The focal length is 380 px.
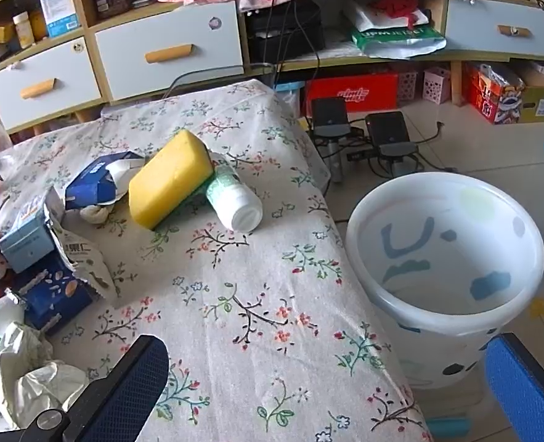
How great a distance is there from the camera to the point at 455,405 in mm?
362

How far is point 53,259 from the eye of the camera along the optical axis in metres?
0.312

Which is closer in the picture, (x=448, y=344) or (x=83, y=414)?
(x=83, y=414)

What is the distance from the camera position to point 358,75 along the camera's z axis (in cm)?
103.5

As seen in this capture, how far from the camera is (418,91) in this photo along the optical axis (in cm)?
113.2

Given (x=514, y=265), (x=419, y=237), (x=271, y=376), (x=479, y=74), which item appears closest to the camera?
(x=271, y=376)

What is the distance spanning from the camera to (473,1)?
2.627 feet

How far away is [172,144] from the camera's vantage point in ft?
1.144

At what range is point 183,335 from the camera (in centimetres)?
26.5

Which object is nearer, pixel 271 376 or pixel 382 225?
pixel 271 376

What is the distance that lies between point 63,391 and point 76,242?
0.145 meters

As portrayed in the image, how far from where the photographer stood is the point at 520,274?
12.31 inches

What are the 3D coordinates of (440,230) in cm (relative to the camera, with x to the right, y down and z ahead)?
(19.8, 1.1, 41.7)

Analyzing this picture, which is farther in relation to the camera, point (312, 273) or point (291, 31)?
point (291, 31)

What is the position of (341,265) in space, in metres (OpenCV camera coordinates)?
(0.054, 0.035, 0.294)

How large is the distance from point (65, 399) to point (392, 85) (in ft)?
3.650

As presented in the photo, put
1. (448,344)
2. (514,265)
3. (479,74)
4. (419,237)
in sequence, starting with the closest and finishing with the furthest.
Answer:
(448,344)
(514,265)
(419,237)
(479,74)

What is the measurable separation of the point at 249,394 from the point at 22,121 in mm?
1091

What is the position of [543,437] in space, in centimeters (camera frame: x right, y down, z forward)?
(6.0, 5.0, 6.0)

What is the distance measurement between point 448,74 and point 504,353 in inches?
46.69

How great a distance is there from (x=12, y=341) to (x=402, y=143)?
772 millimetres

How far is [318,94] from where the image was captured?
3.459 feet

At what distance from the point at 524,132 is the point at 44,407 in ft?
4.166
